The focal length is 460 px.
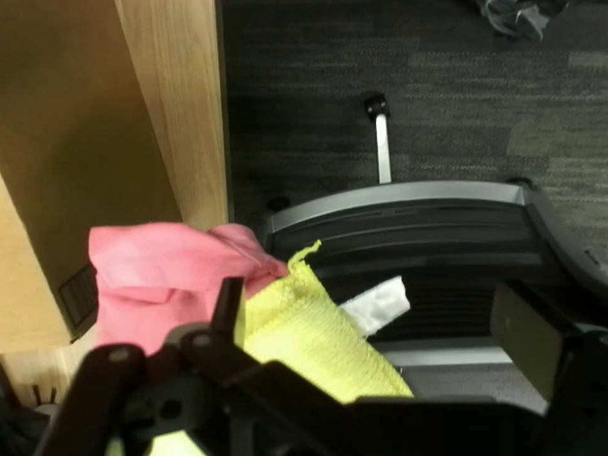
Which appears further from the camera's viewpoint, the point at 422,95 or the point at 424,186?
the point at 422,95

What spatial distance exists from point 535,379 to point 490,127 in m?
1.191

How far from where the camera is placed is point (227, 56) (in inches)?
47.70

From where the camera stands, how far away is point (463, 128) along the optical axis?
1219mm

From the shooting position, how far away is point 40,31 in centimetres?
38.1

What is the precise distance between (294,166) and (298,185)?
0.056 meters

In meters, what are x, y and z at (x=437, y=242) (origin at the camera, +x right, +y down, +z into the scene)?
(0.194, 0.021, 0.684)

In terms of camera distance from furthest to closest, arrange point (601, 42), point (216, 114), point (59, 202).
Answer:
1. point (601, 42)
2. point (216, 114)
3. point (59, 202)

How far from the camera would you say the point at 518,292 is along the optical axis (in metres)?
0.148

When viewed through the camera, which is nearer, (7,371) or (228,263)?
(228,263)

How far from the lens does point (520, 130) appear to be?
1.210 meters

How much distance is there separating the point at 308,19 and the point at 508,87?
52.2 centimetres

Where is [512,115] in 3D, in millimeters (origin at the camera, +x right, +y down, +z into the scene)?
(523, -284, 1199)

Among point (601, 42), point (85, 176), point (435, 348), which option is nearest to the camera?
point (435, 348)

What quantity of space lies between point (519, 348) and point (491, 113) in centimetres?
117.8

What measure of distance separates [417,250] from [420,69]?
0.679m

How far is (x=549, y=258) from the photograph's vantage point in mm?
625

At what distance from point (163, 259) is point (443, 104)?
3.539 ft

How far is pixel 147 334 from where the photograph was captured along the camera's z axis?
10.55 inches

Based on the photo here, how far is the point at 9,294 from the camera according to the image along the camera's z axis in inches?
13.81

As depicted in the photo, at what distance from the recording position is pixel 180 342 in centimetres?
11.2

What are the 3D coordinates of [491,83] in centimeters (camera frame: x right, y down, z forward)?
(46.2, -35.9, 117.6)

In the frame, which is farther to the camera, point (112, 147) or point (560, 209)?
point (560, 209)
